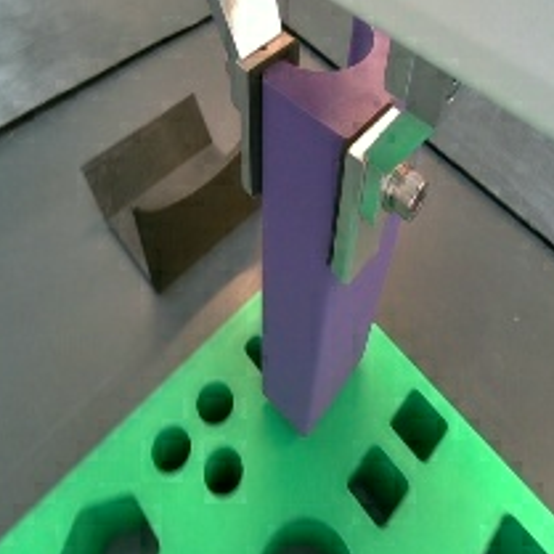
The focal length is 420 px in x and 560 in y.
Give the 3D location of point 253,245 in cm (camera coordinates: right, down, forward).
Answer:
(-2.1, -2.1, 36.6)

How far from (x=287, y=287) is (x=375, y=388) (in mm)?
108

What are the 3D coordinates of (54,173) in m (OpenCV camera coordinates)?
(-0.214, -0.075, 0.402)

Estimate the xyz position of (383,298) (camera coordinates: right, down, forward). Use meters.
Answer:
(0.088, 0.013, 0.343)

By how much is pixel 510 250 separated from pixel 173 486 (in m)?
0.321

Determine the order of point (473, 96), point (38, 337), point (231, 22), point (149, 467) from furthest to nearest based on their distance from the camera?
point (473, 96), point (38, 337), point (149, 467), point (231, 22)

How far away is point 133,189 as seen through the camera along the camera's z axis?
1.234ft

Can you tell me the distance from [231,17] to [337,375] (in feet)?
0.482

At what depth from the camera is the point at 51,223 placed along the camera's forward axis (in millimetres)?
371

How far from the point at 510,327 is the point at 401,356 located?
132 mm

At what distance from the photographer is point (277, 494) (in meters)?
0.221

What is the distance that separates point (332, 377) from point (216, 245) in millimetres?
181

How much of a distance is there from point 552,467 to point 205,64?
1.471ft

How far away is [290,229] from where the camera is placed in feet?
0.497

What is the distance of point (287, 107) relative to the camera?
0.124 metres

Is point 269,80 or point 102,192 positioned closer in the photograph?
point 269,80

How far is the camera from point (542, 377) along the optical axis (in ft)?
1.024

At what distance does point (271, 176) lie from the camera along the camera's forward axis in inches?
5.74

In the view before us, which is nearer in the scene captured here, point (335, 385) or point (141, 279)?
point (335, 385)

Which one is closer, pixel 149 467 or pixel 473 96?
pixel 149 467

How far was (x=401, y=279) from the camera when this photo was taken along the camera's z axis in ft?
1.154

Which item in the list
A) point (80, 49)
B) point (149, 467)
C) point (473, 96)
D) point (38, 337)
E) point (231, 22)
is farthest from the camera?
point (80, 49)

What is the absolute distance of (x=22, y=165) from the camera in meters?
0.406
